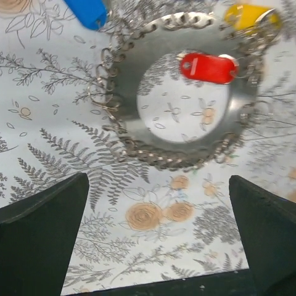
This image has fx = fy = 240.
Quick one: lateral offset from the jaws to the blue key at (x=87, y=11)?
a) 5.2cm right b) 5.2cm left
b
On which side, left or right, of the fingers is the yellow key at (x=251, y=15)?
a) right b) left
a
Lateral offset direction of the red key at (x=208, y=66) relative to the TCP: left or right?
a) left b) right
b
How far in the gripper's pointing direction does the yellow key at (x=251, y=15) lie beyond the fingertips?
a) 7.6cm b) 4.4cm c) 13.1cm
c
